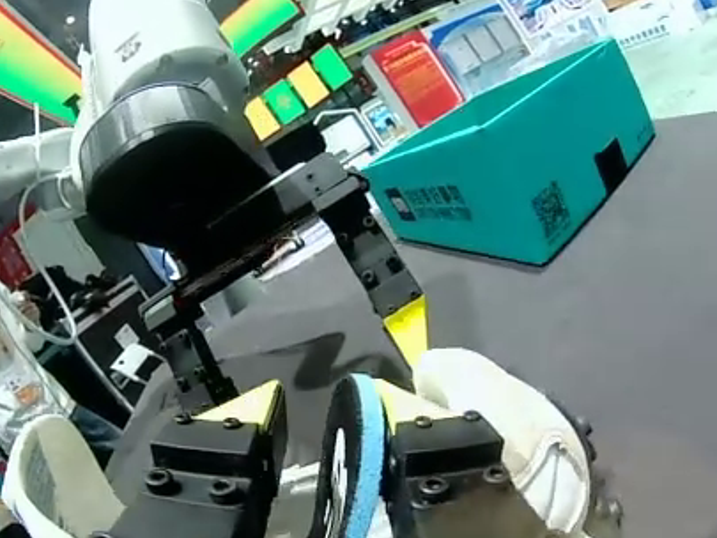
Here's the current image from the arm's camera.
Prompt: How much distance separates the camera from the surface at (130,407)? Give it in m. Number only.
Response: 1.622

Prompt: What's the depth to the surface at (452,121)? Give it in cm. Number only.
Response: 66.4

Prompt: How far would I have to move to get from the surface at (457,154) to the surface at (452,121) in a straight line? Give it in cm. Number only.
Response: 38.7

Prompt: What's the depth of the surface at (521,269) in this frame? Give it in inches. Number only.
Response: 13.4

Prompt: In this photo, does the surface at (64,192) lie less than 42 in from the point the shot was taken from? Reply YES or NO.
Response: YES

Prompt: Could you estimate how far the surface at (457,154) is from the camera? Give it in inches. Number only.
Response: 13.0

